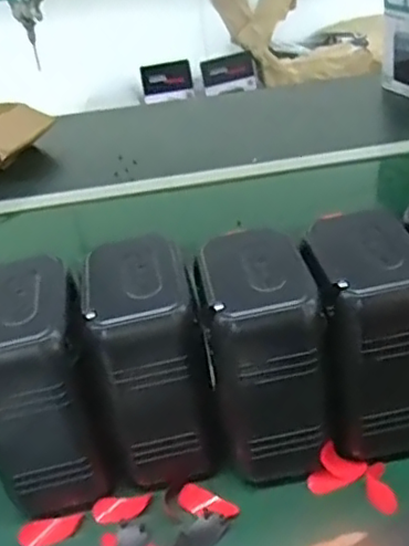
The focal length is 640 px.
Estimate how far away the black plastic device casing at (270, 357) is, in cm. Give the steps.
Opposite edges: (246, 230), (291, 478)
True size ≈ 18.0 cm
Size in pixels = sqrt((291 - 246)^2 + (478 - 230)^2) = 252 px
Distance from the camera = focal length * true size / size in pixels = 640 * 18.0 / 252 = 45.7 cm
